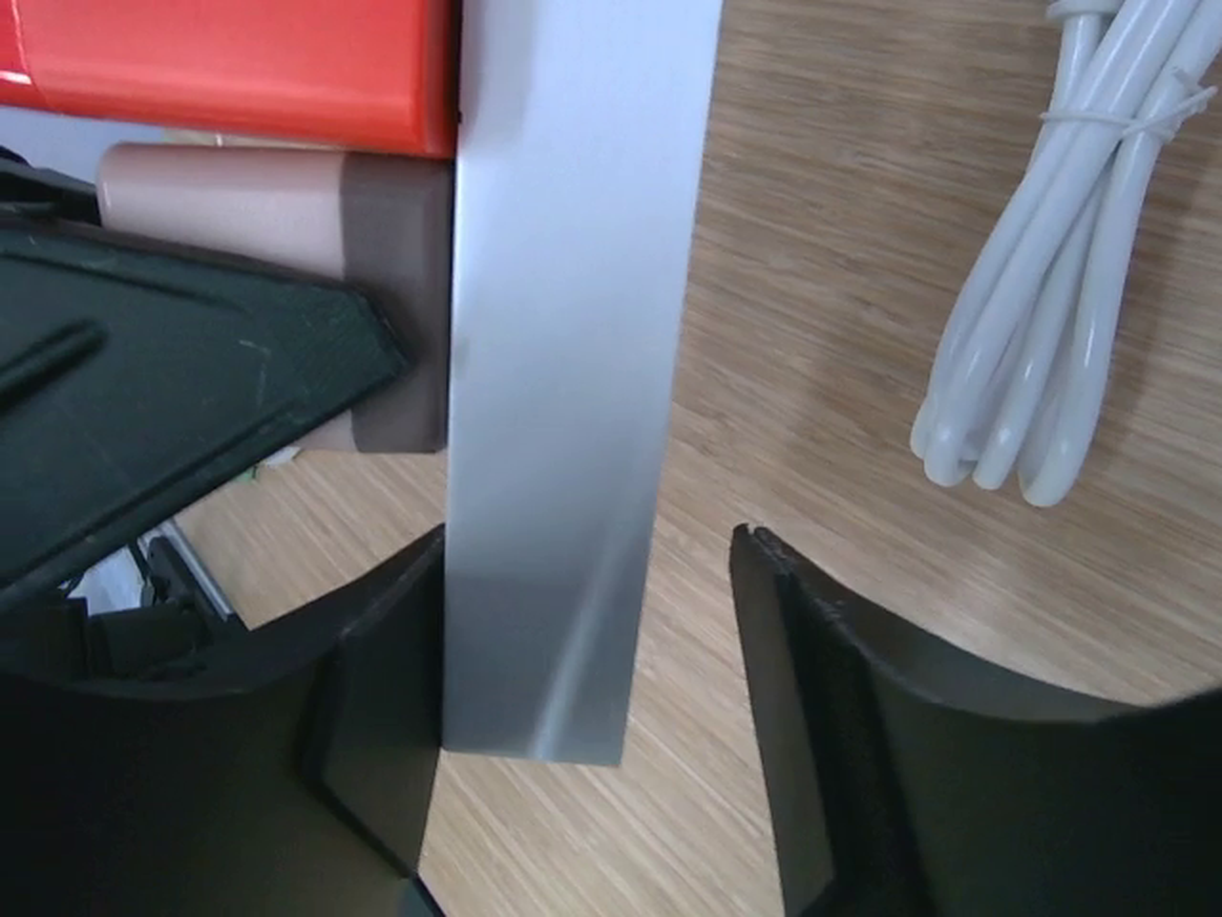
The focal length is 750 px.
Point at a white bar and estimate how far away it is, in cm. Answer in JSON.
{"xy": [583, 90], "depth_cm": 9.2}
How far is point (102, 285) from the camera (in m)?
0.091
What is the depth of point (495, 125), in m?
0.094
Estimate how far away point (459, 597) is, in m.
0.120
